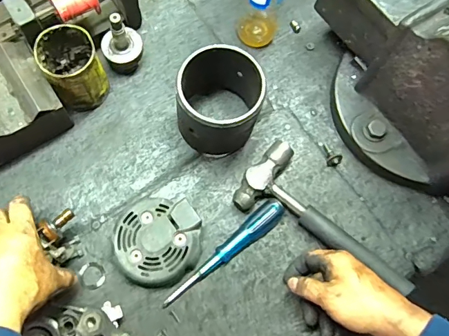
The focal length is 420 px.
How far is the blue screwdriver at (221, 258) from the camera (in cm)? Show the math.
Opposite edges: (166, 307), (279, 202)
Actual size parallel to the image plane ≈ 20.0 cm
Apparent size = sqrt((279 - 166)^2 + (307 - 202)^2) = 154 px
Depth = focal length * actual size / apparent size = 420 * 20.0 / 154 = 54.5 cm
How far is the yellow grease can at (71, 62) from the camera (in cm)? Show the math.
Opposite edges: (51, 27), (93, 110)
Actual size parallel to the image plane ≈ 12.9 cm
Apparent size = sqrt((93 - 51)^2 + (110 - 27)^2) = 93 px
Depth = focal length * actual size / apparent size = 420 * 12.9 / 93 = 58.3 cm
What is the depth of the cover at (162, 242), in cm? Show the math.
Opposite edges: (155, 197), (155, 288)
Actual size parallel to the image plane ≈ 11.9 cm
Apparent size = 288 - 197 = 91 px
Depth = focal length * actual size / apparent size = 420 * 11.9 / 91 = 54.9 cm
